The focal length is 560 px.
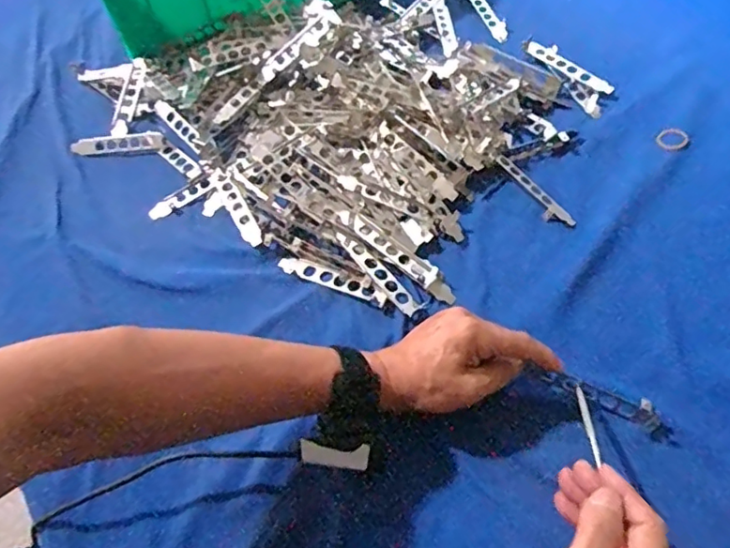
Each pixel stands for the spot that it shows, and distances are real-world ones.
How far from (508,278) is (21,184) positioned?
0.565 meters

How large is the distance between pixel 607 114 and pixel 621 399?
13.89 inches

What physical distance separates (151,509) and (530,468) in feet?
0.990

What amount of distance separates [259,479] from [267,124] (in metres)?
0.396

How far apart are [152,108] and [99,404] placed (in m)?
0.516

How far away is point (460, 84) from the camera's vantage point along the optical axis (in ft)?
2.128

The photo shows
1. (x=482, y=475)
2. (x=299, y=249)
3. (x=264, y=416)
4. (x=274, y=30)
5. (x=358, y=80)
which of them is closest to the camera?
(x=264, y=416)

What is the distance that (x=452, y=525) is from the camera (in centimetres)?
42.9

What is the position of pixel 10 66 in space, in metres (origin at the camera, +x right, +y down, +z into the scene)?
(-0.494, -0.290, 0.785)

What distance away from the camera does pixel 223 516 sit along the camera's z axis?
17.49 inches

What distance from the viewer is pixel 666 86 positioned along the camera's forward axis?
0.670 metres

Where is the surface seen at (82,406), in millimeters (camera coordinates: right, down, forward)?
(-150, 70, 298)

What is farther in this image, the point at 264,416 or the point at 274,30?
the point at 274,30

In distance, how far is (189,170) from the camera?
65.0 centimetres

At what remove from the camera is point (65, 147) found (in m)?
0.694

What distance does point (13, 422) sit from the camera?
27.5 centimetres

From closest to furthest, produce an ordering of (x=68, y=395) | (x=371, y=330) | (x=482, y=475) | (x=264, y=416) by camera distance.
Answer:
(x=68, y=395), (x=264, y=416), (x=482, y=475), (x=371, y=330)

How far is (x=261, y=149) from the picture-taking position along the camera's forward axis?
0.622 m

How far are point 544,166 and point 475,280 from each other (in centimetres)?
16.5

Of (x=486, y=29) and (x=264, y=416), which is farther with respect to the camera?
(x=486, y=29)

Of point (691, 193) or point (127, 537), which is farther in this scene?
point (691, 193)

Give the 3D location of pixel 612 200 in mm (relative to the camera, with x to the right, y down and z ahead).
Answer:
(258, -77, 587)

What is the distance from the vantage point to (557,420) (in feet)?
1.491
